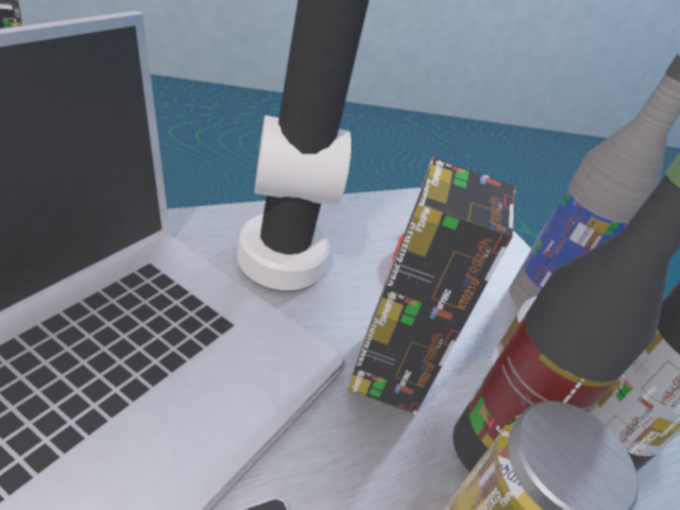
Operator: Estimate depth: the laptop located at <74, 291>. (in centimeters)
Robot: 49.4 centimeters
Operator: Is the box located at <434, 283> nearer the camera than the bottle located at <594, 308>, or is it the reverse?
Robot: The bottle
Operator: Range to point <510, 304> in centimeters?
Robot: 63.3 centimeters
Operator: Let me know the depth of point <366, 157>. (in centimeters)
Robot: 262.9 centimeters
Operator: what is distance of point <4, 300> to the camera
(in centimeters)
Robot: 45.2 centimeters
